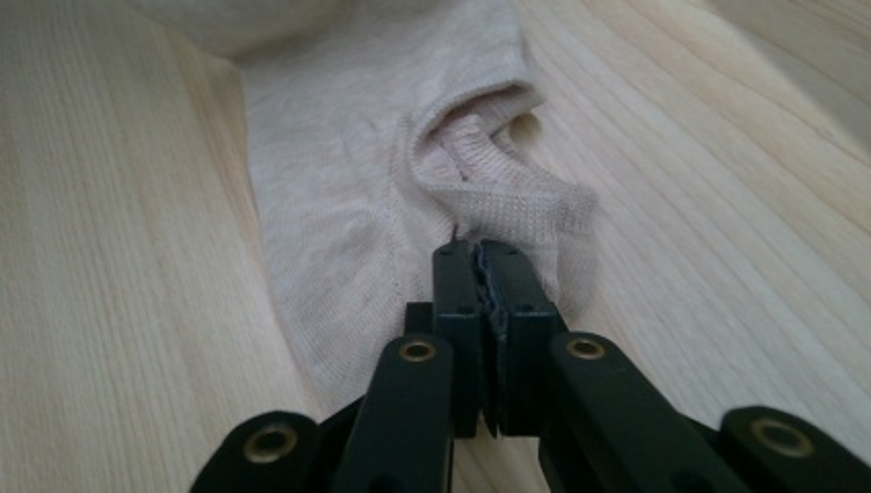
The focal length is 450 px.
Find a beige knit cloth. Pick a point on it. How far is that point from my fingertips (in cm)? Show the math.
Where the fingertips would meet: at (469, 280), depth ≈ 11.2 cm
Beige knit cloth: at (389, 87), depth ≈ 12.7 cm
Ahead = object depth − fingertip depth = 12.7 − 11.2 = 1.5 cm
Right of the fingertips ≈ -2.2 cm
Down from the fingertips ≈ -5.4 cm
Total distance = √(ahead² + right² + down²) = √(1.5² + (-2.2)² + (-5.4)²) = 6.0 cm
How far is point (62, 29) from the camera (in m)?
0.166
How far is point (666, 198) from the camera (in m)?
0.116
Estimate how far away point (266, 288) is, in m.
0.122
